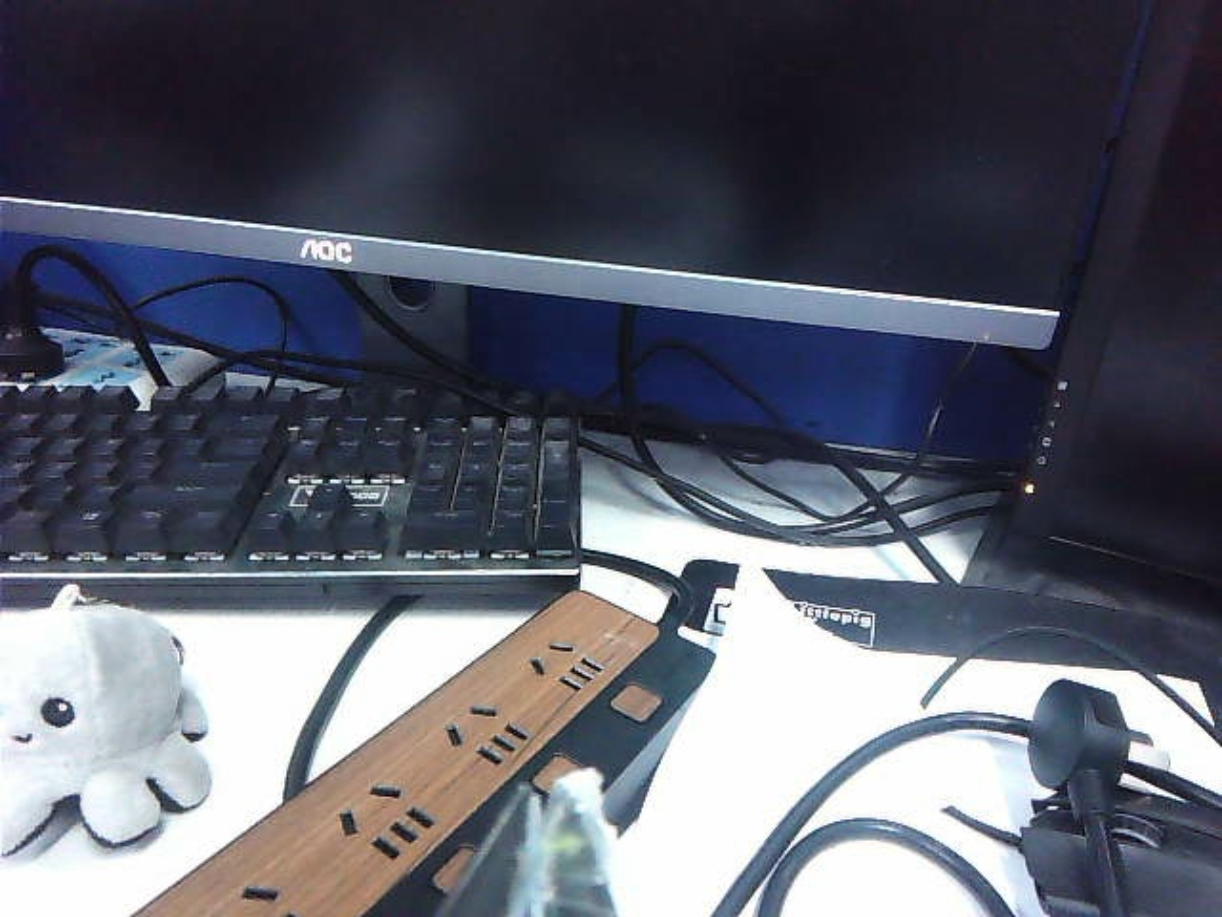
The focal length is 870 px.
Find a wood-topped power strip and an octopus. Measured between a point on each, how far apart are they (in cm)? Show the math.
Wood-topped power strip: at (442, 767), depth: about 26.4 cm
Octopus: at (86, 734), depth: about 26.3 cm
Difference in the image plane: about 10.8 cm
Depth difference = 26.4 - 26.3 = 0.1 cm
Straight-line distance = sqrt(difference in the image plane^2 + depth difference^2) = sqrt(10.8^2 + 0.1^2) = 10.8 cm
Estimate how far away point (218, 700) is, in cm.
33.2
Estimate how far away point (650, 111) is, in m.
0.34
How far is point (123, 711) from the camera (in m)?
0.27
